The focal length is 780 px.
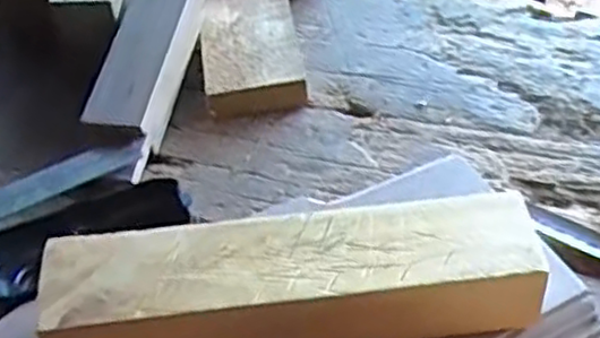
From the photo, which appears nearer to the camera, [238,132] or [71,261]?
[71,261]

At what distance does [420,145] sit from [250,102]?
11.7 centimetres

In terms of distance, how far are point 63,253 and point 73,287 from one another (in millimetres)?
19

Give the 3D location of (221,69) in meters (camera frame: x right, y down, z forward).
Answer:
(-0.052, -0.067, 0.539)

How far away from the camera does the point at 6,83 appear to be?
0.562 meters

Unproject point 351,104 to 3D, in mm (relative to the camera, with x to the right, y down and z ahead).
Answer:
(36, -45, 541)

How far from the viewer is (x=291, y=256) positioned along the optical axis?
36.1 cm

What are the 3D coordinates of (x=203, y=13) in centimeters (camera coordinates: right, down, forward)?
(-7.0, -11.4, 58.3)

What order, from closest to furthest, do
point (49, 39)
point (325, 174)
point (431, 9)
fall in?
point (325, 174) → point (49, 39) → point (431, 9)

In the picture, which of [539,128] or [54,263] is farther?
[539,128]

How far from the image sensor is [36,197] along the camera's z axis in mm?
478

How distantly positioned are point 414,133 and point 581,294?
16.9cm

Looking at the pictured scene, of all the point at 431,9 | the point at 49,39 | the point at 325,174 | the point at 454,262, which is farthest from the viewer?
the point at 431,9

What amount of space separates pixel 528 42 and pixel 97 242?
0.355 metres

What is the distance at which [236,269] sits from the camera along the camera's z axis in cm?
35.9

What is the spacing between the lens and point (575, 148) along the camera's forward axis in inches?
19.53

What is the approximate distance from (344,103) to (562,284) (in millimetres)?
213

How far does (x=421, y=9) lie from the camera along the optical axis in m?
0.613

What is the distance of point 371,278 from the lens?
0.348 metres

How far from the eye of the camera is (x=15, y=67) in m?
0.565

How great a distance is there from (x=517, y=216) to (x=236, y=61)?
249mm

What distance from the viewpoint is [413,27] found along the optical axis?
0.596 m
